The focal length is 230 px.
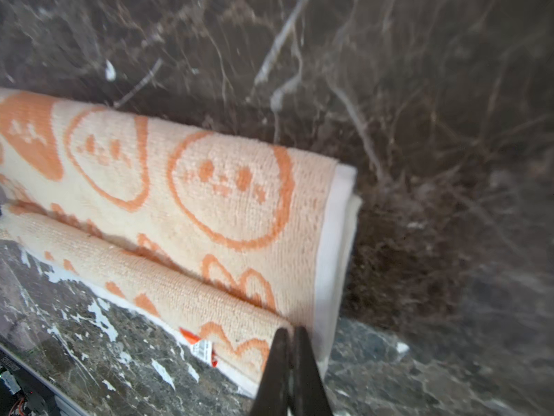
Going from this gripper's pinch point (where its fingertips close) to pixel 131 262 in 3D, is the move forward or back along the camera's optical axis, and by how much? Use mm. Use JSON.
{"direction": "forward", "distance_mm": 35}

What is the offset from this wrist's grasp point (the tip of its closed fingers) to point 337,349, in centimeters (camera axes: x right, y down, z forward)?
(2.5, 1.2, 1.4)

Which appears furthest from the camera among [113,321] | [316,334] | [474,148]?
[113,321]

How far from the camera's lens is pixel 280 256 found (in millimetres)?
87

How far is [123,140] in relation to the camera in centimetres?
10.4

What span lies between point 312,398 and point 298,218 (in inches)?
1.85

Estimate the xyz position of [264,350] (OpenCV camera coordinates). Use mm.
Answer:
(-5, 57, 99)

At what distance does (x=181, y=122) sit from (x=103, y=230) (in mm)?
80

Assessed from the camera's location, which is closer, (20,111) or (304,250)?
(304,250)

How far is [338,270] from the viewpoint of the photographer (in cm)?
8.1

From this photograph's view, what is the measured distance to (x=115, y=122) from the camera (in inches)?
4.20

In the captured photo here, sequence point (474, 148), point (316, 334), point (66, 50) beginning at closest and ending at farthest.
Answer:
point (474, 148)
point (316, 334)
point (66, 50)

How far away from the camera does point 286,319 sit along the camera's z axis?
0.320 feet

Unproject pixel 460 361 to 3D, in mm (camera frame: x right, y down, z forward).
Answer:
(70, 55, 84)

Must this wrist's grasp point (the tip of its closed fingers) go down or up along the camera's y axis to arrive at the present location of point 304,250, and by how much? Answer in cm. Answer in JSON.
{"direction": "up", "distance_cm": 3.7}

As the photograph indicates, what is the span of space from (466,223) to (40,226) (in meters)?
0.231

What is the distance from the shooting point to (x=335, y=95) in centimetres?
7.8

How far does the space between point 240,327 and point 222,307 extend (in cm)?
1.1

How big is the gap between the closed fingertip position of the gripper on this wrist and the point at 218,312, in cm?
3.4

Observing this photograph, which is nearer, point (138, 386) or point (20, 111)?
point (20, 111)

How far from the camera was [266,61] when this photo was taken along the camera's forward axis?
85 millimetres

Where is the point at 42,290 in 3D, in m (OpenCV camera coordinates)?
(-0.237, 0.078, 0.249)

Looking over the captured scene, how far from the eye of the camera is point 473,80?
6.2 centimetres

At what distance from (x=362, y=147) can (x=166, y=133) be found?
77 millimetres

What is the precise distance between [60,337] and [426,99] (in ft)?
1.250

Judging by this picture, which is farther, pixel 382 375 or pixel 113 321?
pixel 113 321

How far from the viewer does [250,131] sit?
9.6 cm
